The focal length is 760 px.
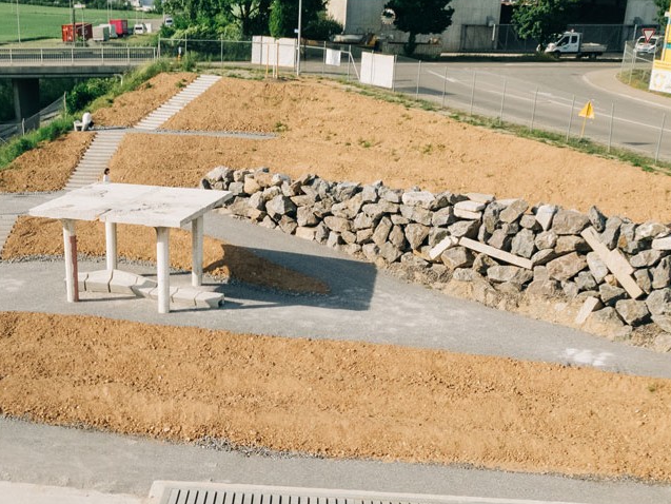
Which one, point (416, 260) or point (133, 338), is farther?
point (416, 260)

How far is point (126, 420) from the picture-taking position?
21893mm

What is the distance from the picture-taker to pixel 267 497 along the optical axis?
61.5ft

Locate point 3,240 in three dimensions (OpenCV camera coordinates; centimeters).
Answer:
(-1523, -52, 3307)

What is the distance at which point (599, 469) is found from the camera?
21.4 meters

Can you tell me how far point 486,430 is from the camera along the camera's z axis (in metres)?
22.5

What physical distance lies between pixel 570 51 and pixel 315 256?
198 ft

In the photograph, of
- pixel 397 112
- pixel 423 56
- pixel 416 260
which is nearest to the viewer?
pixel 416 260

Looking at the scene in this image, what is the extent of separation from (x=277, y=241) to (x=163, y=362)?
1174cm

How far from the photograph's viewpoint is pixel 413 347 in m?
26.1

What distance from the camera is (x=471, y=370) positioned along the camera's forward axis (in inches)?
988

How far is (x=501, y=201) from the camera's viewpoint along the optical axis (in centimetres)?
3236

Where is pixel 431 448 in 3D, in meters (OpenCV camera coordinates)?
(2.60, 5.48, 21.64)

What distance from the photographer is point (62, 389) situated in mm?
22766

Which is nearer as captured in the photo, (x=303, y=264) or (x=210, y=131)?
(x=303, y=264)

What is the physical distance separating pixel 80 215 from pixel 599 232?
745 inches

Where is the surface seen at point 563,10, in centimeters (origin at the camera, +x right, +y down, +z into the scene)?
(2309, -2498, 8305)

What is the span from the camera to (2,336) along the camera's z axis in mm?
24952

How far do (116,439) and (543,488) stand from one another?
11684 mm

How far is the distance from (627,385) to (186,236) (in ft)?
61.8

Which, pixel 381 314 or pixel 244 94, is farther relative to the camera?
pixel 244 94

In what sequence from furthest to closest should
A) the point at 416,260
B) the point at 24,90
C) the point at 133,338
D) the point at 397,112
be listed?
the point at 24,90 → the point at 397,112 → the point at 416,260 → the point at 133,338

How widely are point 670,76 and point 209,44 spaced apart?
34.8m
